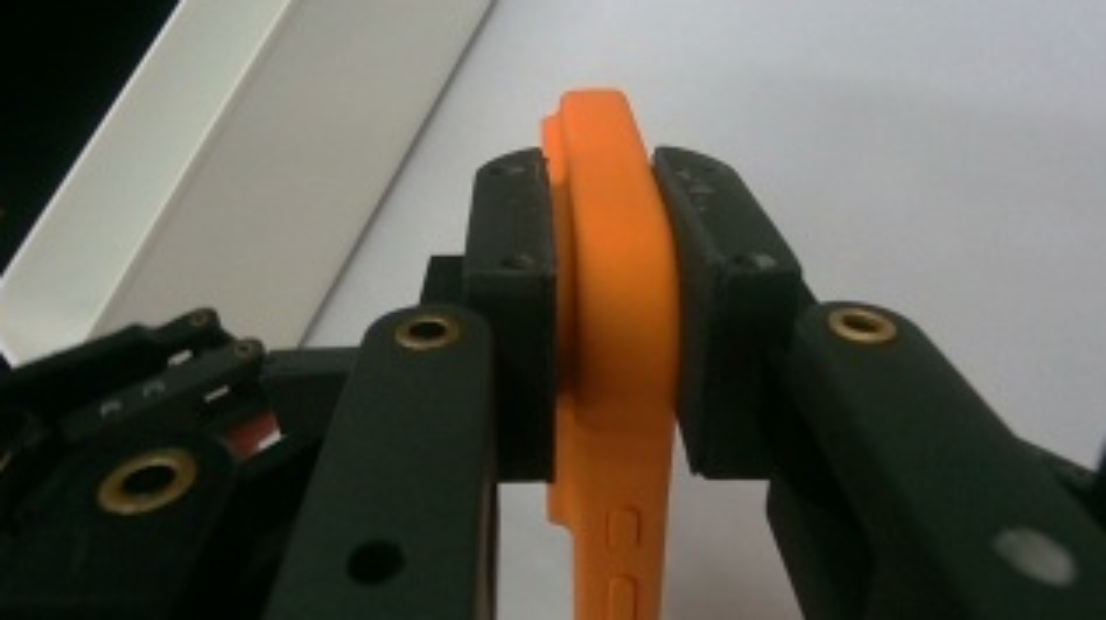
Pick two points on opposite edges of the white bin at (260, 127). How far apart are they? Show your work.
Actual size ≈ 13.1 cm
Edges: (150, 50), (379, 198)
Size in the image = √((379 - 150)² + (198 - 50)²) = 273 px
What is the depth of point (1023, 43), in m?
0.236
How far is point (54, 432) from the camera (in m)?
0.177
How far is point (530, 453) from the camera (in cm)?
8.1
